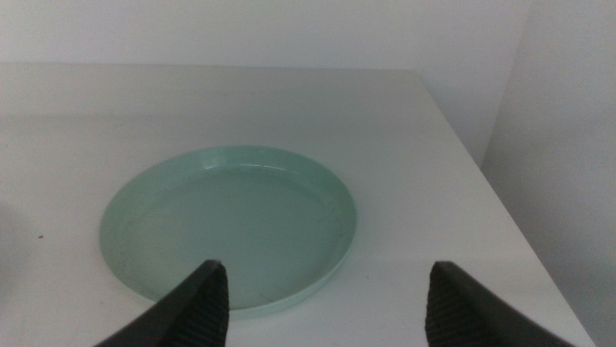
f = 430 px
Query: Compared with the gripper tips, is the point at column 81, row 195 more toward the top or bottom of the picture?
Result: Top
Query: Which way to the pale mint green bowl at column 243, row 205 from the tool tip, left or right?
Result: Left
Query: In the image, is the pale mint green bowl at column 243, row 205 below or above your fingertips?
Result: Above
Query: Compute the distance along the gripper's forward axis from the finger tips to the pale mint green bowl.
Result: 0.229m
